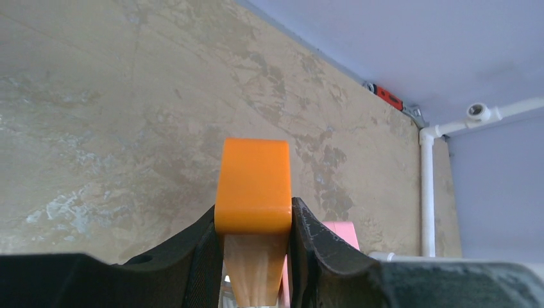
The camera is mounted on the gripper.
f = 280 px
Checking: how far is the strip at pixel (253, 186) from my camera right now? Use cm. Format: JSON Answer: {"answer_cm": 11.3}
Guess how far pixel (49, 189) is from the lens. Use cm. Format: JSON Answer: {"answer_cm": 23.8}
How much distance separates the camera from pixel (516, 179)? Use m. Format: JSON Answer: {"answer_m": 0.739}
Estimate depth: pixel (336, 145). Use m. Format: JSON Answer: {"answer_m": 0.502}
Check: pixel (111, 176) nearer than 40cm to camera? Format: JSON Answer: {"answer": true}
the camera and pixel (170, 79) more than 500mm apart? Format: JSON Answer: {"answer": false}
